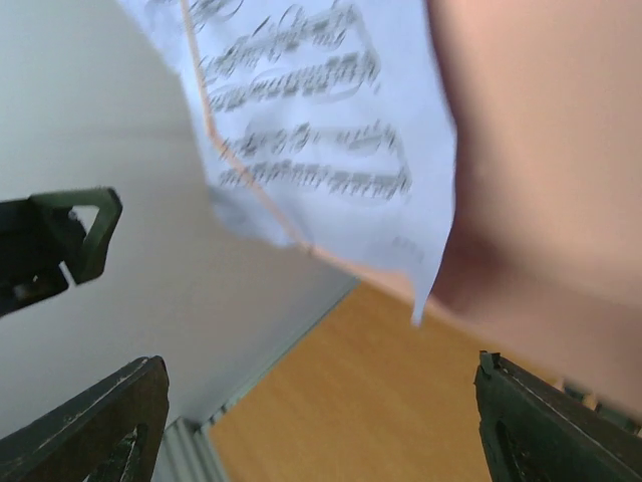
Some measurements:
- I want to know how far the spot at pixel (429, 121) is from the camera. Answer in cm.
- roughly 12.6 cm
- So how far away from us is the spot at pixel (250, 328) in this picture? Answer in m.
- roughly 0.804 m
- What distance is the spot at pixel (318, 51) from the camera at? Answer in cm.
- roughly 15.4 cm
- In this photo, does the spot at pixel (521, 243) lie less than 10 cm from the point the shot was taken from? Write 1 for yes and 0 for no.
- 0
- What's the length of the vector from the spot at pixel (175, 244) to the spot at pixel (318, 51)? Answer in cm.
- roughly 58.6 cm
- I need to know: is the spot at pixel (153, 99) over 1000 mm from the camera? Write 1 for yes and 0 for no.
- 0
